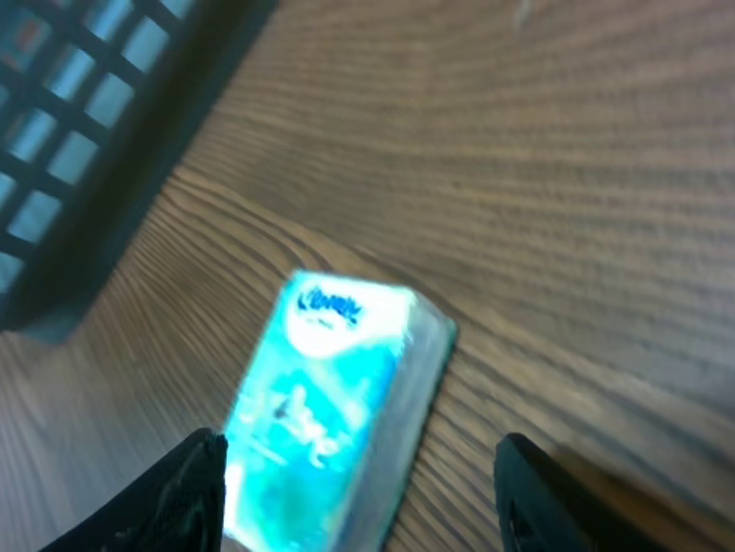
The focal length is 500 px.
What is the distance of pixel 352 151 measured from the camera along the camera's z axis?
0.208 metres

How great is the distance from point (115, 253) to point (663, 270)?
29.0 centimetres

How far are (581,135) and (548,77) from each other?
0.095 ft

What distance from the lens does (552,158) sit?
148 millimetres

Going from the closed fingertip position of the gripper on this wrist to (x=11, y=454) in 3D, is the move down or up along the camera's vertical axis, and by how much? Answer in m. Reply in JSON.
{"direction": "down", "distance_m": 0.068}

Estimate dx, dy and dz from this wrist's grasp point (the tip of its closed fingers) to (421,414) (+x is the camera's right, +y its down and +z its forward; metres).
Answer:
(0.014, 0.003, 0.039)

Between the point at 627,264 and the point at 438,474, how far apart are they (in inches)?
2.83

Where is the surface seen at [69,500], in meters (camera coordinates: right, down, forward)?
(-0.138, 0.104, 0.230)

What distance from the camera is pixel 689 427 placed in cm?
10.1

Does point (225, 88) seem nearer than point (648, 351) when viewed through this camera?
No

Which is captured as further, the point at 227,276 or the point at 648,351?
the point at 227,276

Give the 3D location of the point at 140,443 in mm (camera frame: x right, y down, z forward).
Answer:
(-98, 72, 214)

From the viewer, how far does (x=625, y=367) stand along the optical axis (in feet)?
0.372

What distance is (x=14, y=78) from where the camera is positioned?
230 mm

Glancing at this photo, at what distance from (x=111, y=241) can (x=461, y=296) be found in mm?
236

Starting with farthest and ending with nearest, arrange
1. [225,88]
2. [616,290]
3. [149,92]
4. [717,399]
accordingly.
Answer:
1. [225,88]
2. [149,92]
3. [616,290]
4. [717,399]

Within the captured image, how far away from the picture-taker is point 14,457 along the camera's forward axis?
281 mm

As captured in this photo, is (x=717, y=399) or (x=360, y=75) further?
(x=360, y=75)

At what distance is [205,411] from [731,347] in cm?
17.3

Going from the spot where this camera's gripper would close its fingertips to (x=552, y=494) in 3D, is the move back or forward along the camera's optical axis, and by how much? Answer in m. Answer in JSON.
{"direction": "back", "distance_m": 0.027}

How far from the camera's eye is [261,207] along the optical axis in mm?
232

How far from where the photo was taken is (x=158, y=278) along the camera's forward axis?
0.264 metres

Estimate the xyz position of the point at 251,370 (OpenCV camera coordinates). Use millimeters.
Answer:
(-34, 28, 146)

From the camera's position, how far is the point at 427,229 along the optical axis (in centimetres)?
16.6

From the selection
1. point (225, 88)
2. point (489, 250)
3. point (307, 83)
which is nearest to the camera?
point (489, 250)

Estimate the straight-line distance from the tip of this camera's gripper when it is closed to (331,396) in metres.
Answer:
0.032

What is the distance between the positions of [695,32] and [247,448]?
169 mm
